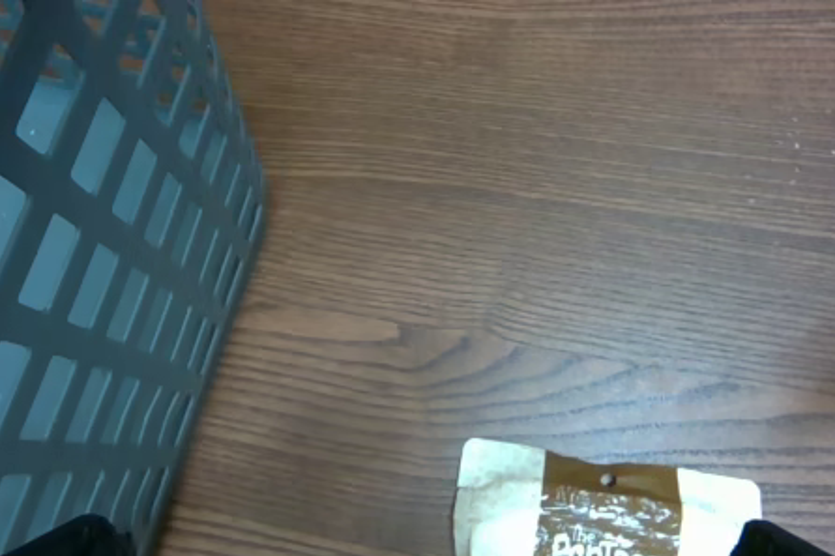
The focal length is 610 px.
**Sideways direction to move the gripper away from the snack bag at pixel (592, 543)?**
left

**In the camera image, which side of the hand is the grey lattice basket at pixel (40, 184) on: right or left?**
left

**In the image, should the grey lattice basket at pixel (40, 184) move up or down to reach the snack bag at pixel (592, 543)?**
down

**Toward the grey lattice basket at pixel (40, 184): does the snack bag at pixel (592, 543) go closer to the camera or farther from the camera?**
closer

